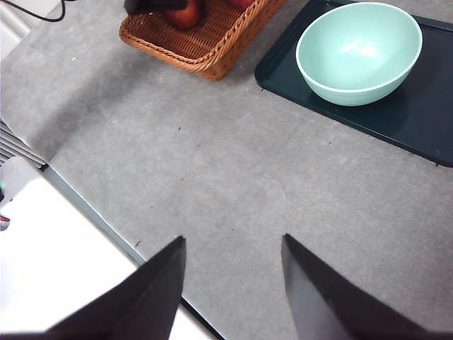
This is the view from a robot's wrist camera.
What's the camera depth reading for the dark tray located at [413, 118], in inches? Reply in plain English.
13.1 inches from the camera.
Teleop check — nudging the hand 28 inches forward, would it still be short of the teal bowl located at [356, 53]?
no
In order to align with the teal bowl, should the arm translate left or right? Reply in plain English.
Confirmed: right.
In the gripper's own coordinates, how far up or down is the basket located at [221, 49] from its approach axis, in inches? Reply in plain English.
The up/down move of the end effector in its own frame that lines it up with the basket located at [221, 49] is 2.6 inches up.
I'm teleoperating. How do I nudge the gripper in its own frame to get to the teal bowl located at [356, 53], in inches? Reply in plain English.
It's 5.8 inches to the right, 2.5 inches up and 11.8 inches forward.
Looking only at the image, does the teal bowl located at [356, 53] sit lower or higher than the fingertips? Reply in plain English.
In the image, the teal bowl located at [356, 53] appears higher than the fingertips.
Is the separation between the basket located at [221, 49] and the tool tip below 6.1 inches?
no
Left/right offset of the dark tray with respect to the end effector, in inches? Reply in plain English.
Approximately 7.4 inches to the right.
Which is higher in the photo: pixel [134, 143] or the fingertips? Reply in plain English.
Pixel [134, 143] is higher in the photo.
